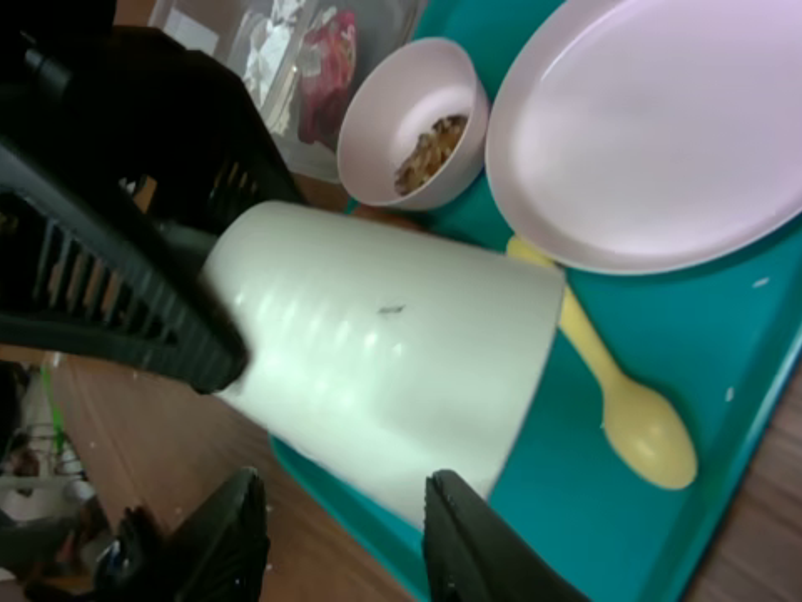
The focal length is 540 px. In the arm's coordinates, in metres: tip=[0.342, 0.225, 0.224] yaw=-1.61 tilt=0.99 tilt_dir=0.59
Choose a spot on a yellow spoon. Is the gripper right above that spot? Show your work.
Yellow spoon: pixel (645, 433)
Where the gripper would land: (659, 481)
Offset right in the image ~ -0.002 m
Offset up in the image ~ 0.022 m
Image right, in the arm's axes = (cos(yaw), sin(yaw)) = (cos(-1.61), sin(-1.61)) = (-0.039, -0.999)
Image up, in the arm's axes = (-sin(yaw), cos(yaw)) = (0.999, -0.039)
Move = offset right * image right + offset up * image up = -0.002 * (-0.039, -0.999) + 0.022 * (0.999, -0.039) = (0.022, 0.001) m
Target = tip + move = (0.342, 0.225) + (0.022, 0.001) = (0.364, 0.226) m
Distance to move = sqrt(0.022**2 + 0.001**2) = 0.022 m
Lined up (within 0.02 m)? 0.022 >= 0.02, so no
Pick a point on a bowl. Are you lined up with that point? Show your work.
Bowl: pixel (420, 89)
Where the gripper would land: (659, 481)
Offset right in the image ~ -0.114 m
Offset up in the image ~ 0.272 m
Image right, in the arm's axes = (cos(yaw), sin(yaw)) = (cos(-1.61), sin(-1.61)) = (-0.039, -0.999)
Image up, in the arm's axes = (-sin(yaw), cos(yaw)) = (0.999, -0.039)
Move = offset right * image right + offset up * image up = -0.114 * (-0.039, -0.999) + 0.272 * (0.999, -0.039) = (0.276, 0.103) m
Target = tip + move = (0.342, 0.225) + (0.276, 0.103) = (0.618, 0.328) m
Distance to move = sqrt(0.276**2 + 0.103**2) = 0.295 m
Lined up (within 0.02 m)? 0.295 >= 0.02, so no
